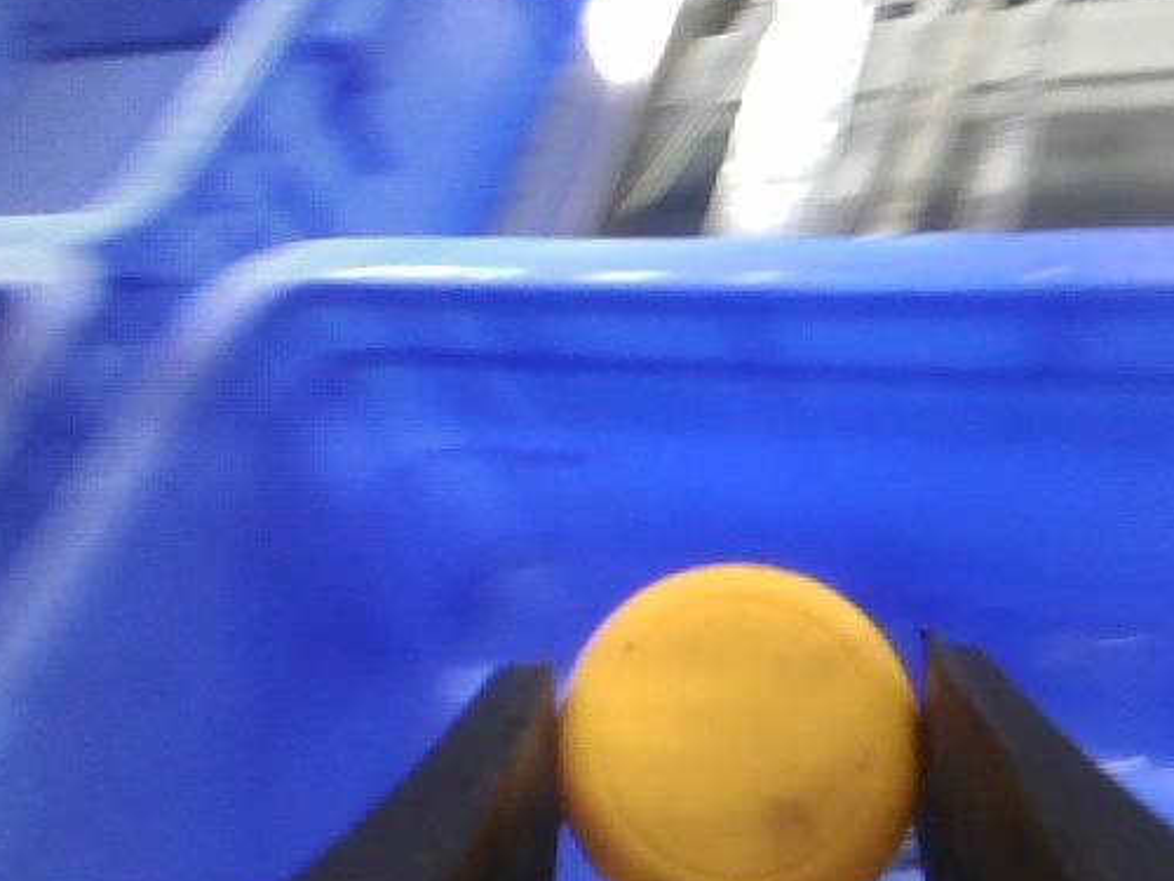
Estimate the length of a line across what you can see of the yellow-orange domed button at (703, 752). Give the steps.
Actual size: about 3.3 cm
Endpoints: (562, 752), (914, 752)
Apparent size = 914 - 562 = 352 px
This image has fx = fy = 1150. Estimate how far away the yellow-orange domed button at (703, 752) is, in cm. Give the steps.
Distance = focal length * actual size / apparent size = 1150 * 3.3 / 352 = 10.8 cm
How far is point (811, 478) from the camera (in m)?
0.311
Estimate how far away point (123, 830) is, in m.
0.265
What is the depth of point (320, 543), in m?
0.321
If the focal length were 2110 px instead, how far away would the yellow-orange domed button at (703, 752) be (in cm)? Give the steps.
Distance = focal length * actual size / apparent size = 2110 * 3.3 / 352 = 19.8 cm
